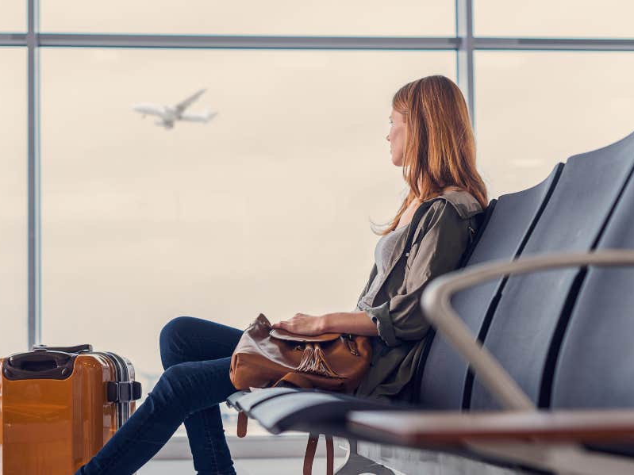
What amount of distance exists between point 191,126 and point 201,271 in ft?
2.11

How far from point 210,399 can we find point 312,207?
1974mm

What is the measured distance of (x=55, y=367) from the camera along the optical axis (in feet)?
8.21

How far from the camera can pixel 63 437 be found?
2.47 m

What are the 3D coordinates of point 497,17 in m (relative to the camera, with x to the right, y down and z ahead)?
(0.80, -0.98, 3.99)

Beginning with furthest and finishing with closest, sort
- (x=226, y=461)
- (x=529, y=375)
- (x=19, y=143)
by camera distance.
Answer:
1. (x=19, y=143)
2. (x=226, y=461)
3. (x=529, y=375)

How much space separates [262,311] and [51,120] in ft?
4.06

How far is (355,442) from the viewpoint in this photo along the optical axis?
2.21m

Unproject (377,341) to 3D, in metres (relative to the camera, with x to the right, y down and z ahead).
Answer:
(0.14, 0.24, 2.01)

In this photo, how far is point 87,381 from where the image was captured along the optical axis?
2.52 m

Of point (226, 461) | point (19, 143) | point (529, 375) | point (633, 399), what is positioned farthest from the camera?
point (19, 143)

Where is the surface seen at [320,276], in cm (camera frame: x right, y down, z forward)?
(1, 17, 389)

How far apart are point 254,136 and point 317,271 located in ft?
2.17

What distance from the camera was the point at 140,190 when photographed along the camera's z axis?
3.85 metres

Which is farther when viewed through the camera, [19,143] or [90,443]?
[19,143]

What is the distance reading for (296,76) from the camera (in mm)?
3967

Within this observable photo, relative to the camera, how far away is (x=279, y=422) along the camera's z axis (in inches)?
47.9

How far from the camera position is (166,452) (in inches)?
144

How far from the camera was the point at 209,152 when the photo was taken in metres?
3.89

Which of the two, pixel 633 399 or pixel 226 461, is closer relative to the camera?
pixel 633 399

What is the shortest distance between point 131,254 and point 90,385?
53.1 inches

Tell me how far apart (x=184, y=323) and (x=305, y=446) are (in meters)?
1.56

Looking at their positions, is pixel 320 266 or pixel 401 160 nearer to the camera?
pixel 401 160
